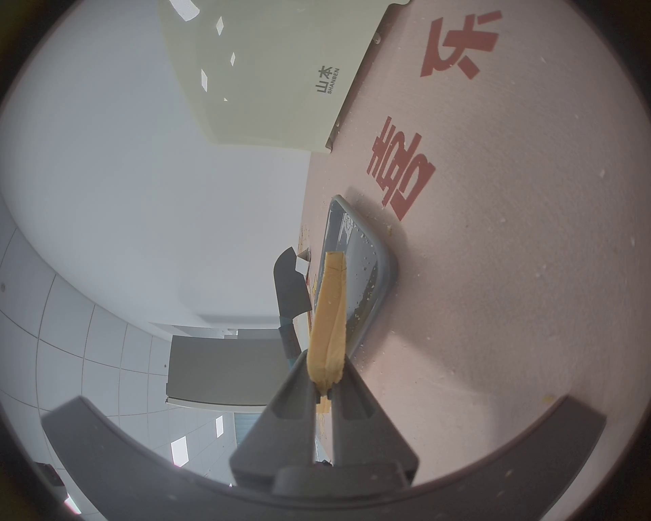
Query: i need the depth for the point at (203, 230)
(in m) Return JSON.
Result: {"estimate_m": 0.539}
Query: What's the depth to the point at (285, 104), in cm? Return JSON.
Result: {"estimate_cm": 12.4}
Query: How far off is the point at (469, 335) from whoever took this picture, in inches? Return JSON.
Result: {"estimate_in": 1.6}
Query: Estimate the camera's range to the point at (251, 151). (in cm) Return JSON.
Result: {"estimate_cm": 35.7}
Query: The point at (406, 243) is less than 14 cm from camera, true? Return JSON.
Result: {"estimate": true}
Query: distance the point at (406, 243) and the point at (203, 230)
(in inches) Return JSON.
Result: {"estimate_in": 26.1}
